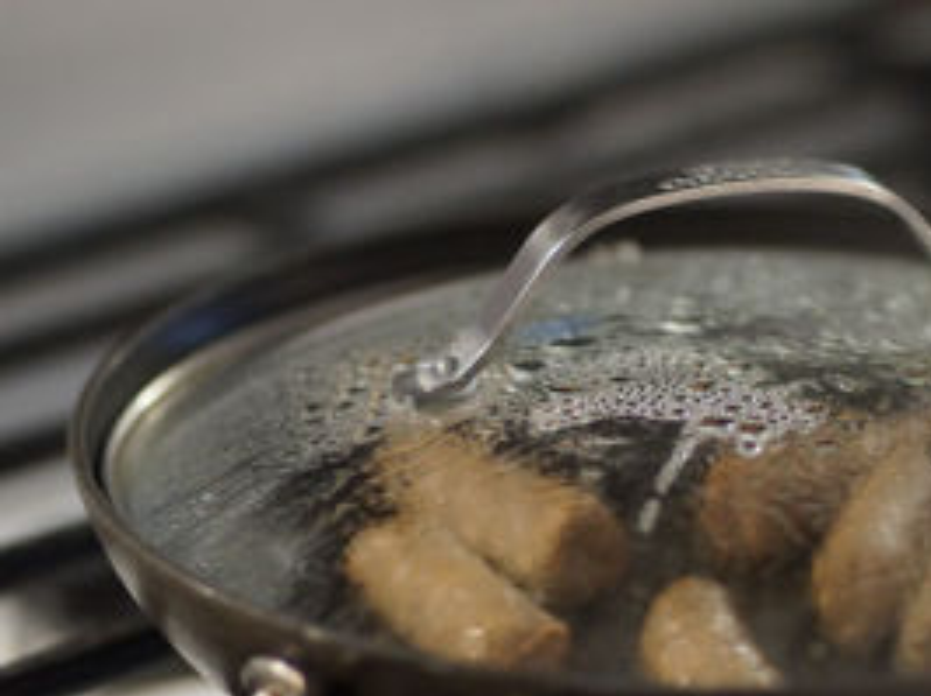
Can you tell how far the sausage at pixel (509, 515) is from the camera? 63.1 cm
